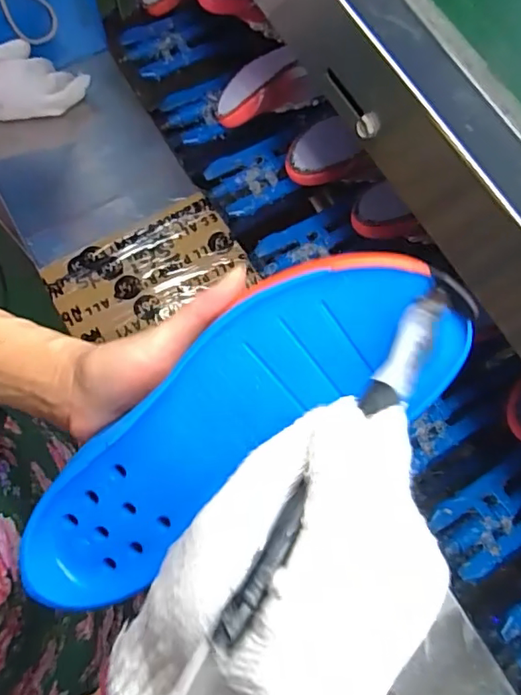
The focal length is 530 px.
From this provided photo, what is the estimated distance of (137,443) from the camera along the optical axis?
10.91 inches

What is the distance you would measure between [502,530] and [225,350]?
53.8cm

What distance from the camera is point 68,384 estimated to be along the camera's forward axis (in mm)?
290

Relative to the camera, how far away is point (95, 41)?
0.750 meters

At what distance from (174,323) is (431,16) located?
260 mm

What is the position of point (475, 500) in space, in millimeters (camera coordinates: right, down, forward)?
(267, 189, 656)

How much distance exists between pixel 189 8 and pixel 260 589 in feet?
2.913

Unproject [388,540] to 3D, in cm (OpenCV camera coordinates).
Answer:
(4.5, 6.8, 18.7)

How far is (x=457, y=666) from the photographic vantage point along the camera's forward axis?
57.0 cm

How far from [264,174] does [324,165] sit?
120 mm

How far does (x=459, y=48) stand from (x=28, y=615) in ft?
1.532

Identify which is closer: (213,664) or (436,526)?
(213,664)

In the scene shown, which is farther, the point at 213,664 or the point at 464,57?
the point at 464,57

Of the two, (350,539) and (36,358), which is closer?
(350,539)

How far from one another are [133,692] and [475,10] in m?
0.431

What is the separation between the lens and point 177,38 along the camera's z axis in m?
0.831

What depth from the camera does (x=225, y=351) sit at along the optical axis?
0.878ft

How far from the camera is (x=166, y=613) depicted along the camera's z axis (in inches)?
7.52

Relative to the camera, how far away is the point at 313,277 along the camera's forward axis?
0.818ft

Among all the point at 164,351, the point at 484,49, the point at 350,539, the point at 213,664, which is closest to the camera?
the point at 213,664

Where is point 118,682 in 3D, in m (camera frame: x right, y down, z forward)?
(-0.056, 0.132, 0.209)

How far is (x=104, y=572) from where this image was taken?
0.933 feet

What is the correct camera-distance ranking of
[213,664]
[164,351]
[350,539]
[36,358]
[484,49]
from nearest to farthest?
[213,664], [350,539], [164,351], [36,358], [484,49]
